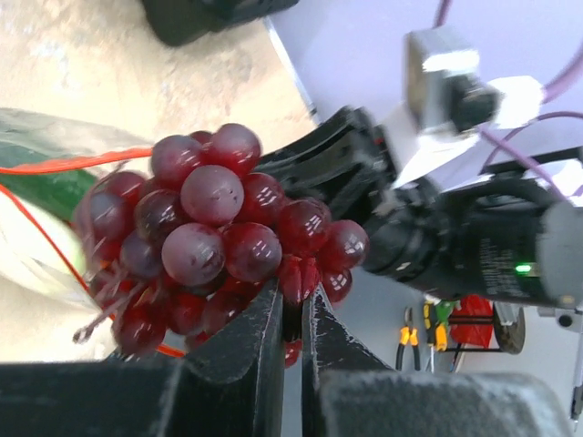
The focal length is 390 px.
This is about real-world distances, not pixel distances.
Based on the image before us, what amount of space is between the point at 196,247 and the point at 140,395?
9.3cm

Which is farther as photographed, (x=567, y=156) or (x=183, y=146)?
(x=567, y=156)

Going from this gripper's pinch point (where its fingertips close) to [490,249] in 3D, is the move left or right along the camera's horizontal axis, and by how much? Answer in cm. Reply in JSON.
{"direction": "right", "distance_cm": 10.6}

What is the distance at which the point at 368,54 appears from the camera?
0.66m

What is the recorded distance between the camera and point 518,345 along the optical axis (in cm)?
182.8

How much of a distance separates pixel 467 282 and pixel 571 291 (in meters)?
0.05

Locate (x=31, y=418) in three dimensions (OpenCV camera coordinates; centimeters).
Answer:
(-2.0, 1.5, 3.1)

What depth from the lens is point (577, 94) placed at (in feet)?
1.68

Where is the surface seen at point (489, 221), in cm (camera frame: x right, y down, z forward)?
(11.1, 0.2, 21.3)

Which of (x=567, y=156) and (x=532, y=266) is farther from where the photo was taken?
(x=567, y=156)

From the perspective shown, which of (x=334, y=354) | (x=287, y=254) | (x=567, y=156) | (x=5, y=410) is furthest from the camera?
(x=567, y=156)

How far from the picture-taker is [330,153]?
0.675ft

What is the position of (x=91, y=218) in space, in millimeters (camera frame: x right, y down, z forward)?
(-72, 0, 145)

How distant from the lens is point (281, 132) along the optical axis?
661 millimetres

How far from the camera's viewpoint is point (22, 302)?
37.2cm

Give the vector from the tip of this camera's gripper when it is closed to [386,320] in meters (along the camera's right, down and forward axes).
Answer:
(0.193, 0.183, 0.643)

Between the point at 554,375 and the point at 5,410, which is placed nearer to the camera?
the point at 5,410

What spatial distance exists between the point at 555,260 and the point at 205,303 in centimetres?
16.7

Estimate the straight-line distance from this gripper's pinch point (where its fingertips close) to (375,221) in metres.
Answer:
0.07

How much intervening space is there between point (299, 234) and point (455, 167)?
64.7 cm

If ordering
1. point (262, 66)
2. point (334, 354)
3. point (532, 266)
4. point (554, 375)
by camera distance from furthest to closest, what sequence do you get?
point (554, 375)
point (262, 66)
point (532, 266)
point (334, 354)

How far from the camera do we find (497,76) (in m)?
0.57

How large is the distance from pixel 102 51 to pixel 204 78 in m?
0.14

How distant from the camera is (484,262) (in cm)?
20.9

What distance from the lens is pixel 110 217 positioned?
145mm

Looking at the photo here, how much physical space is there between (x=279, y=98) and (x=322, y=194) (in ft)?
1.62

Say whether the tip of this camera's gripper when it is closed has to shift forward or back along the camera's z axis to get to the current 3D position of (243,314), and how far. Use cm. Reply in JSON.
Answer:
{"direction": "back", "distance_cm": 4.7}
